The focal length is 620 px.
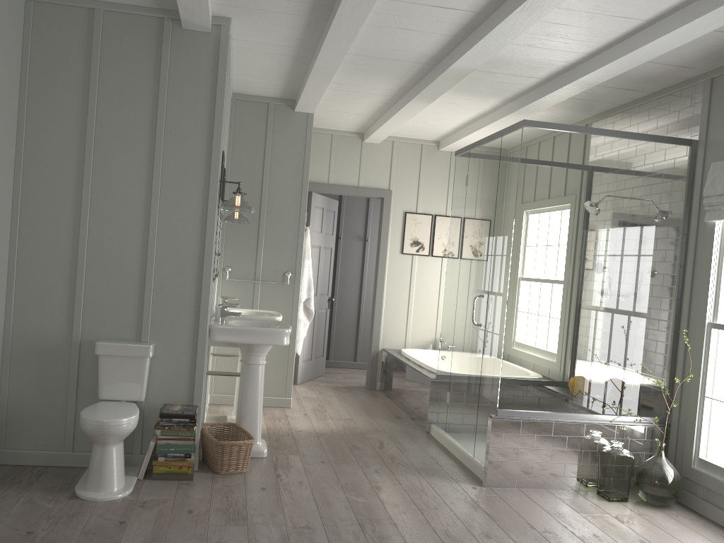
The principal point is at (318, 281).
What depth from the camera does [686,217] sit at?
414 centimetres

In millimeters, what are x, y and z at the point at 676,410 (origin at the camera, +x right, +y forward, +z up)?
(2348, 4092, -846)

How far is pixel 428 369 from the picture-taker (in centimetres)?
564

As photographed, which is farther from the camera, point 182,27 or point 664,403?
point 664,403

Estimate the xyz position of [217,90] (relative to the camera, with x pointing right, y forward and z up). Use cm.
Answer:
(-61, 379, 115)

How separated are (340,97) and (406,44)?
1448 mm

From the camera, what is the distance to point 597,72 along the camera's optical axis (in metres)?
3.94

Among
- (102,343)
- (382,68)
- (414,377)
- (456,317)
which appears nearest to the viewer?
(102,343)

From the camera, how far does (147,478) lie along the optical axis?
369 cm

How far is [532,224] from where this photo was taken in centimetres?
402

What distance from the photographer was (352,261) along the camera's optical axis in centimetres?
812

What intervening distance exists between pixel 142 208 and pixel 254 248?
193 cm

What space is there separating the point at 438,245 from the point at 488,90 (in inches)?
92.1

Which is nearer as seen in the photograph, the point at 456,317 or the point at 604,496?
the point at 604,496

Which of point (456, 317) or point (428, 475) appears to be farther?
point (456, 317)

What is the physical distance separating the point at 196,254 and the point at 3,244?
3.57 ft

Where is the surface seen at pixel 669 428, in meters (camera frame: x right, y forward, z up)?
(2.33, 4.16, -0.98)

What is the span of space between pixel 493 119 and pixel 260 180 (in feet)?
6.93

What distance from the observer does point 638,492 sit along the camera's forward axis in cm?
395

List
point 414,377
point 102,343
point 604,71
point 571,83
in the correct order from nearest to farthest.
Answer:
1. point 102,343
2. point 604,71
3. point 571,83
4. point 414,377

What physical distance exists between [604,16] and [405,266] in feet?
12.5

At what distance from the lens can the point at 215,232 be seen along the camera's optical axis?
399 centimetres

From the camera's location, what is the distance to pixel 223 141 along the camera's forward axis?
4.21 meters
